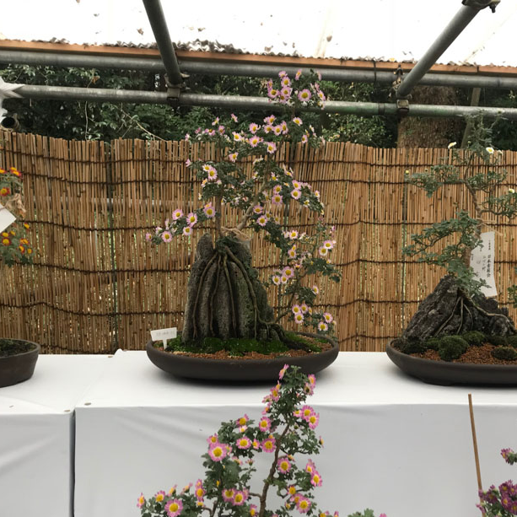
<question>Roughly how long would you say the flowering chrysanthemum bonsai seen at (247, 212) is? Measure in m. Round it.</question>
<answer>0.5 m, roughly.</answer>
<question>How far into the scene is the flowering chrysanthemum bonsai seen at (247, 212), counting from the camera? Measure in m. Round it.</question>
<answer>I'd say 1.5 m.</answer>
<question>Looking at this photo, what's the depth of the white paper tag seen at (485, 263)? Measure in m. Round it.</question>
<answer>1.5 m, roughly.</answer>
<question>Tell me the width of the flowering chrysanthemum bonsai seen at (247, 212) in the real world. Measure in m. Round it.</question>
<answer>Close to 0.3 m.</answer>
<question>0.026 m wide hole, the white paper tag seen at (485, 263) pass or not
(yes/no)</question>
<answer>No</answer>
